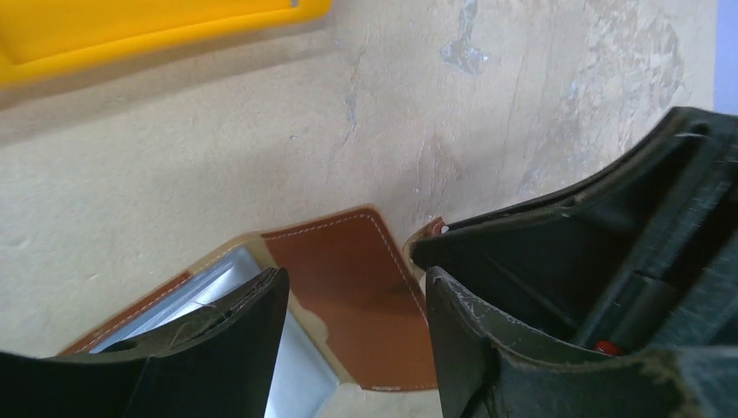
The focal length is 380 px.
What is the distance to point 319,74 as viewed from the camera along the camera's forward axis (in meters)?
0.18

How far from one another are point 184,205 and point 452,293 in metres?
0.12

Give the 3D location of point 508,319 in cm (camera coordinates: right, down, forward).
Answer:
(3.3, 2.6, 9.1)

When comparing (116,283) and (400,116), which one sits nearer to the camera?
(116,283)

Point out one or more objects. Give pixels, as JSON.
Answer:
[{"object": "pale clear sleeve", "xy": [222, 282]}]

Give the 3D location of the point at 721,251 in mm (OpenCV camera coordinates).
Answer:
(96, 11, 102)

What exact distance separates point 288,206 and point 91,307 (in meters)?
0.09

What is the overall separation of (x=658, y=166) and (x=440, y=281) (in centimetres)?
7.5

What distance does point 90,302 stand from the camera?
5.88 inches

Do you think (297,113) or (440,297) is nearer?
(440,297)

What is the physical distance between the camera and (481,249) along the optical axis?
0.519ft

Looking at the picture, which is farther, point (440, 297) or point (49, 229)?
point (49, 229)

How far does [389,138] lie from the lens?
0.680 feet

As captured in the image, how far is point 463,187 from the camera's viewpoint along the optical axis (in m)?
0.24

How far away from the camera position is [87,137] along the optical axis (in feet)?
0.46

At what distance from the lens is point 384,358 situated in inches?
8.47

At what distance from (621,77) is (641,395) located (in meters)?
0.36

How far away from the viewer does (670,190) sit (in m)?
0.11
